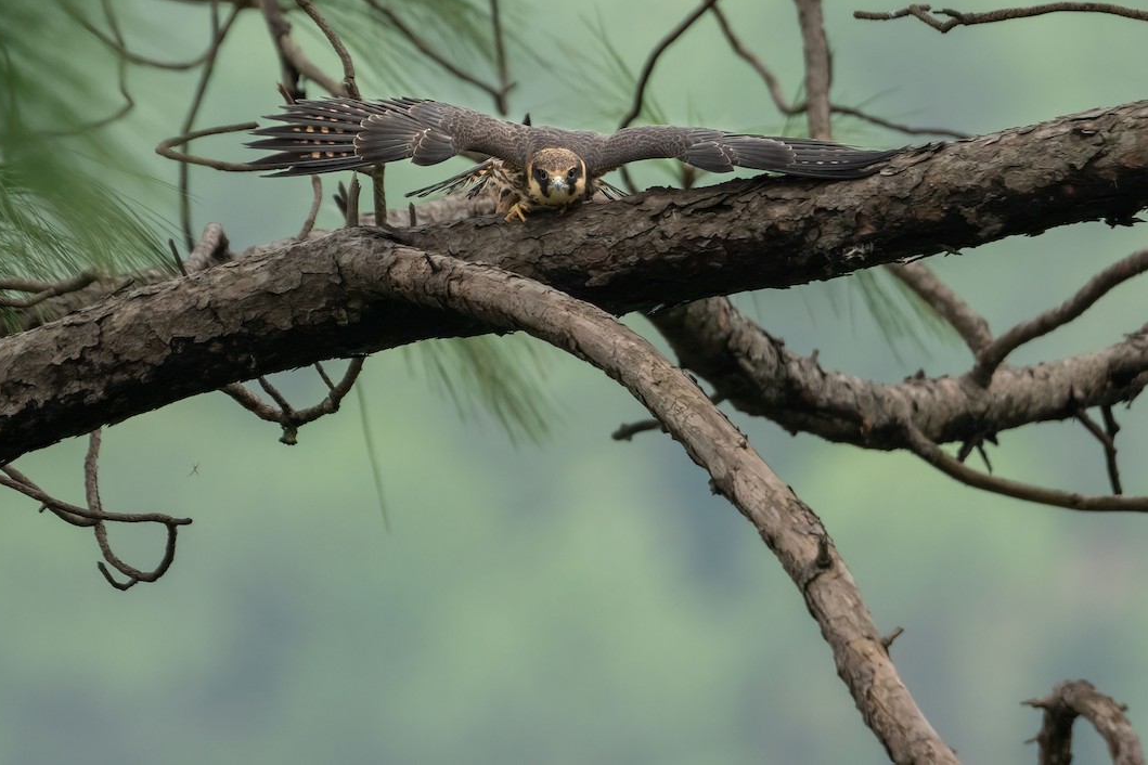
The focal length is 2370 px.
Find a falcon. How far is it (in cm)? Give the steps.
Pixel: (525, 150)
Opposite edges: (254, 140), (878, 166)
Size in the image = √((878 − 254)² + (166 − 140)²) = 625 px
Physical size ≈ 76.6 cm
Distance from the camera = focal length × physical size / size in the image = 2370 × 76.6 / 625 = 290.5 cm
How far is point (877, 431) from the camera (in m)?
3.504
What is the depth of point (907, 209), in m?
2.675
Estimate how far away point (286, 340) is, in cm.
284.6
